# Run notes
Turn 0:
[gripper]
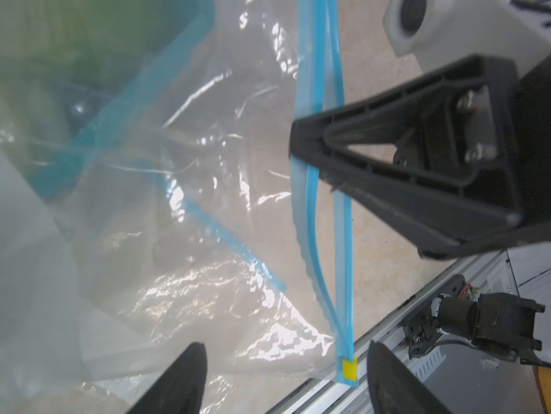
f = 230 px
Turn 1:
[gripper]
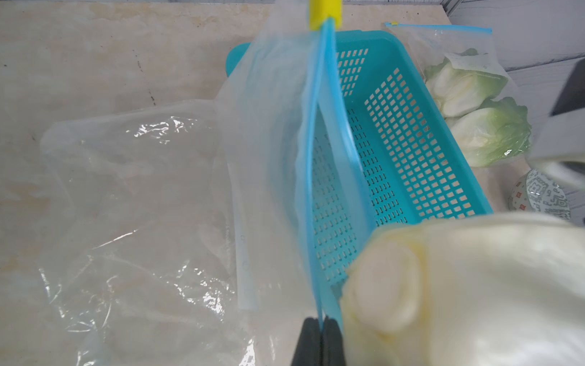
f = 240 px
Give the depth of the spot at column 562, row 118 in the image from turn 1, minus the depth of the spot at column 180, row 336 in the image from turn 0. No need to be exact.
-171 millimeters
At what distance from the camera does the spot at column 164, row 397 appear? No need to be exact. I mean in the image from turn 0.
63 millimeters
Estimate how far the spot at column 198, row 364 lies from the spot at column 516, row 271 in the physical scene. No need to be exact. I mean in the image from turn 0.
810 millimeters
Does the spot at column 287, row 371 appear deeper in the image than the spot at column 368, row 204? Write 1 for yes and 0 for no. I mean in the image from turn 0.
1
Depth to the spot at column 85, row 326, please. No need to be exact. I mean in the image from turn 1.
248 millimeters
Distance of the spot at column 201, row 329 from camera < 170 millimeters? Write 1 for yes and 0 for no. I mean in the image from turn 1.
0
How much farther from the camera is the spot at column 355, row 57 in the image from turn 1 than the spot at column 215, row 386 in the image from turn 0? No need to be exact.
76 millimeters
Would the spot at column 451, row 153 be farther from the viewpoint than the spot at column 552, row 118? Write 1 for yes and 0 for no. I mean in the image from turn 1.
1
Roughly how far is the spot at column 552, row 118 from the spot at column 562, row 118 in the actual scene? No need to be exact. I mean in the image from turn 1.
5 millimeters
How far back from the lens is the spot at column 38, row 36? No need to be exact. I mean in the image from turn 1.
328 millimeters
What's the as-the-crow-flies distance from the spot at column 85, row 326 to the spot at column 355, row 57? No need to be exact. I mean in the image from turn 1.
422 millimeters
